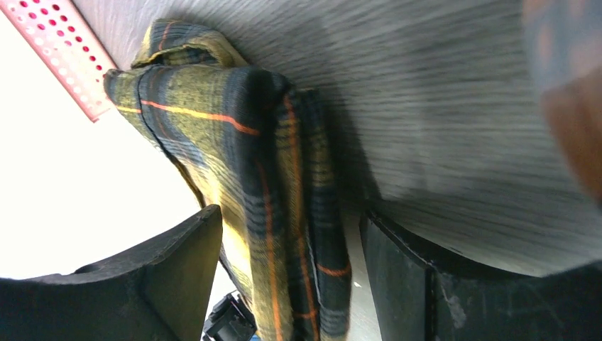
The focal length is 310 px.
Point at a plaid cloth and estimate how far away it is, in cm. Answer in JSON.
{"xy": [231, 121], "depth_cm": 9.7}
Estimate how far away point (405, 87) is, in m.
0.089
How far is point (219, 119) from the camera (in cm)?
10.3
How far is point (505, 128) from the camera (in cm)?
7.4
